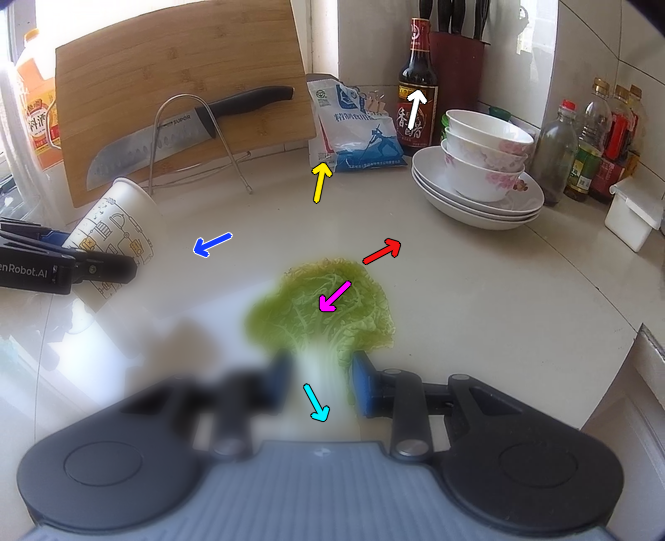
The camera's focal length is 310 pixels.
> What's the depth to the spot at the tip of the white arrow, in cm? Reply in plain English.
40.0 centimetres from the camera.
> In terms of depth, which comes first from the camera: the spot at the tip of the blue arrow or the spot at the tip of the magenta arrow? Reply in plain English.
The spot at the tip of the magenta arrow sits closer.
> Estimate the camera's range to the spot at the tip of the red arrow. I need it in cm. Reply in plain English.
Estimated at 31.6 centimetres.
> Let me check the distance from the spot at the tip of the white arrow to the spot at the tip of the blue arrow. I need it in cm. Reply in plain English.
39.9 centimetres
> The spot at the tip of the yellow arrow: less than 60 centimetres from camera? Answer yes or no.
Yes.
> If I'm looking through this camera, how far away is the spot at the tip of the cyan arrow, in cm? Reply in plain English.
The spot at the tip of the cyan arrow sits about 12.1 centimetres away.
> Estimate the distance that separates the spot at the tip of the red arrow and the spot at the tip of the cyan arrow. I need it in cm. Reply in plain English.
Best guess: 23.3 centimetres.
